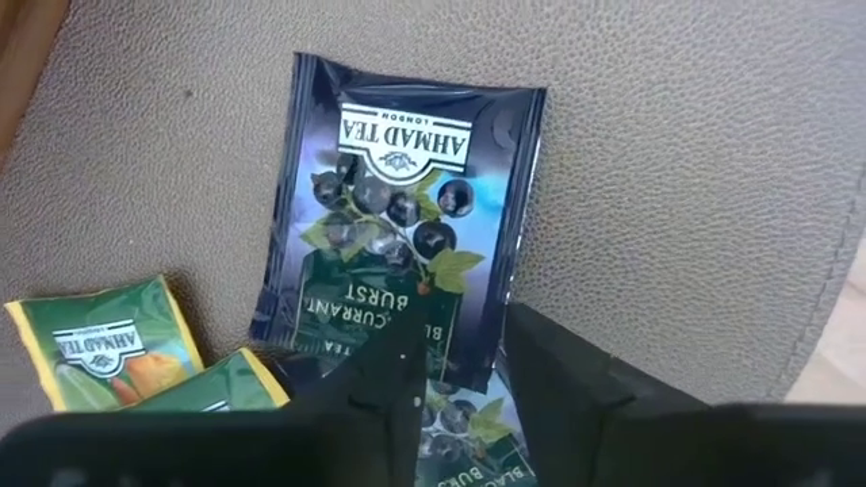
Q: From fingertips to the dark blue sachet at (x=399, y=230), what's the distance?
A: I'd put it at 0.029 m.
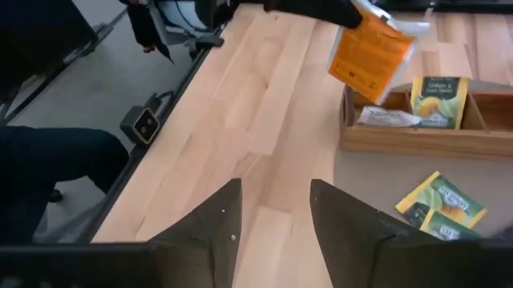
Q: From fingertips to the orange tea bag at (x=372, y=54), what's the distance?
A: I'd put it at 0.169 m.
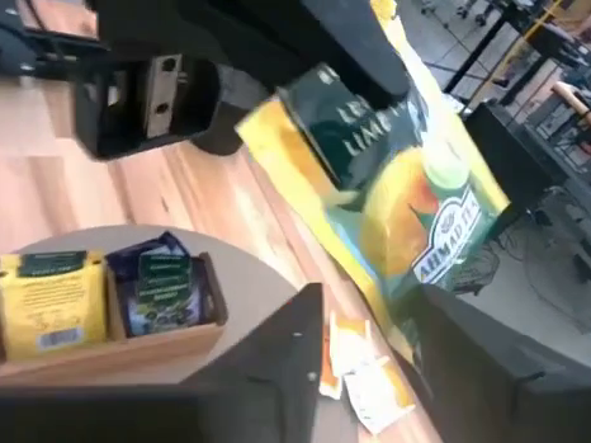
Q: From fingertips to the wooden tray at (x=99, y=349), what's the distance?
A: I'd put it at 0.282 m.
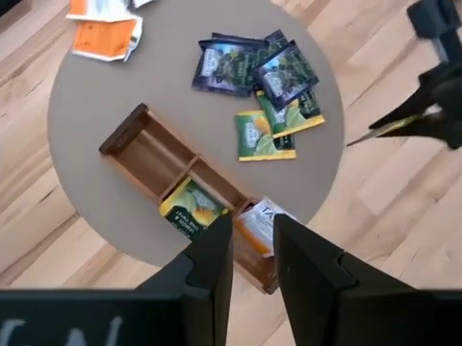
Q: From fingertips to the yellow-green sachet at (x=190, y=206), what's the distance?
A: I'd put it at 0.240 m.
